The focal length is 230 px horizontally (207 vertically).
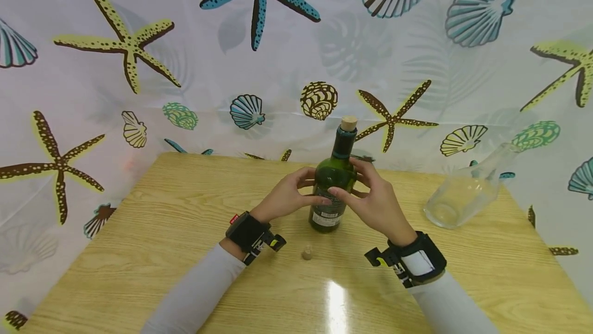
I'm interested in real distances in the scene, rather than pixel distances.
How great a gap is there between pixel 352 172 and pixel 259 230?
0.19 metres

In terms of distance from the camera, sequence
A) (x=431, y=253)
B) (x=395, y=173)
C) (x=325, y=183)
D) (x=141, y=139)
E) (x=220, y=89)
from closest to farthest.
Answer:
1. (x=431, y=253)
2. (x=325, y=183)
3. (x=220, y=89)
4. (x=141, y=139)
5. (x=395, y=173)

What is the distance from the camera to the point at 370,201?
0.35 m

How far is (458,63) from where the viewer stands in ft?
1.42

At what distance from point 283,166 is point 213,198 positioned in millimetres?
214

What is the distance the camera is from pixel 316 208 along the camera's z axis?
0.46 m

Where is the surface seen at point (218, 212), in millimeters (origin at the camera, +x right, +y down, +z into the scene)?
(-183, 123, 560)

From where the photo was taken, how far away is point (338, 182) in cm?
39.8

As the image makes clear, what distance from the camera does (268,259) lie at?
1.609ft

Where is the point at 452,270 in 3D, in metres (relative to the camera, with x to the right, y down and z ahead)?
(0.320, 0.235, 0.474)

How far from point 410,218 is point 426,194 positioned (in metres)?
0.10

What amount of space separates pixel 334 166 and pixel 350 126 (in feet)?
0.30

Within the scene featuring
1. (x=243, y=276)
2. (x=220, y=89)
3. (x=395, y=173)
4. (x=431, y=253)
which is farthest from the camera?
(x=395, y=173)

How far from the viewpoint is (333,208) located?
0.44 meters

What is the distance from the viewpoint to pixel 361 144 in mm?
599

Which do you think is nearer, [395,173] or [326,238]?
[326,238]

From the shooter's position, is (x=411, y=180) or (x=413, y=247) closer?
(x=413, y=247)

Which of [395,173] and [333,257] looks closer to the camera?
[333,257]

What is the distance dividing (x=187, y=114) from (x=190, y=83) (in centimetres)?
9.9

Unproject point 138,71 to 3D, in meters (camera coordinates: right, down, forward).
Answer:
(-0.330, -0.223, 0.492)

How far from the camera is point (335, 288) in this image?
0.44m

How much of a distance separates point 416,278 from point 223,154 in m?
0.57

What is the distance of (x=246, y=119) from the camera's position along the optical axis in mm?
574
